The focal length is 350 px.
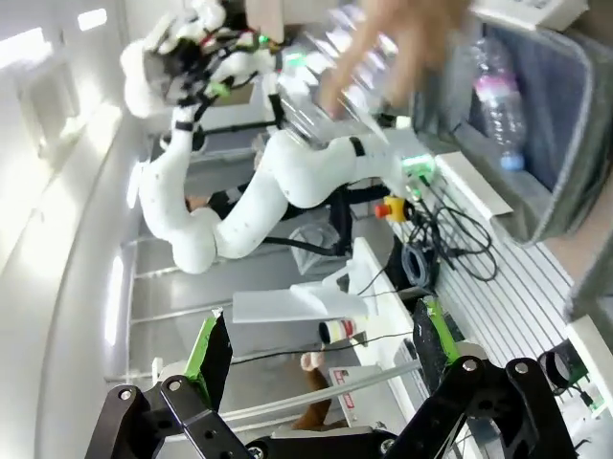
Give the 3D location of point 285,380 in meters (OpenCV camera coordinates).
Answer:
(-0.162, 1.146, 2.617)

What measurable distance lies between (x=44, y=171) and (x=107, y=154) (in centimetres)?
147.7

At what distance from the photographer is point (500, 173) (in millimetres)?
422

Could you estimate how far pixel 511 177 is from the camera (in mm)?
404

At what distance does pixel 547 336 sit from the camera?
54.6cm

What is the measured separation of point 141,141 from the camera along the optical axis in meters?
4.688

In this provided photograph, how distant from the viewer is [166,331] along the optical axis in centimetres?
277.9

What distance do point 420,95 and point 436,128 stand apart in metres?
0.064

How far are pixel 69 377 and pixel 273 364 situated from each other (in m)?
1.581

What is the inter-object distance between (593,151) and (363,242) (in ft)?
2.995

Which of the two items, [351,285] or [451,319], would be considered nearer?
[451,319]

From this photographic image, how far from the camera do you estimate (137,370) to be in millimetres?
2447

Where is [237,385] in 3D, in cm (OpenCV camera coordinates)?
(-54.7, 118.4, 255.3)

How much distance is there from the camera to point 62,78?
226.1 cm

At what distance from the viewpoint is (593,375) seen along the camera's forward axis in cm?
22.0

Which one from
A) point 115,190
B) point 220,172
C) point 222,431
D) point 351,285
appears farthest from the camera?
point 220,172

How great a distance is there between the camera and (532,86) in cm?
33.6

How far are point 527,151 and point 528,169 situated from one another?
0.024 metres

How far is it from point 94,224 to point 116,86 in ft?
6.620

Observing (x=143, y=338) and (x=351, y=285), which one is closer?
(x=351, y=285)

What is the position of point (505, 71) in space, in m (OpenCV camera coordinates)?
(0.257, -0.213, 0.365)

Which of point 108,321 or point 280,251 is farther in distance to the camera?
point 280,251

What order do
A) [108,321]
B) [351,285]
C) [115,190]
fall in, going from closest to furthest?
[351,285]
[108,321]
[115,190]
